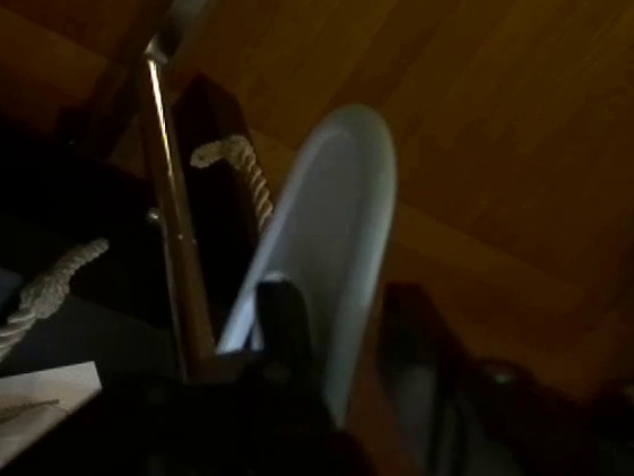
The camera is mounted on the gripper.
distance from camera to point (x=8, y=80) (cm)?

approx. 76.8 cm

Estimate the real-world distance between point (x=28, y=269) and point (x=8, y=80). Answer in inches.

approx. 17.1 in

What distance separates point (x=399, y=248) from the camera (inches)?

approx. 39.4 in

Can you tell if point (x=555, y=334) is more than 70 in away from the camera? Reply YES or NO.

NO

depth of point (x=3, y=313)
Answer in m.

approx. 0.399 m

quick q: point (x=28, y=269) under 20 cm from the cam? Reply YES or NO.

NO

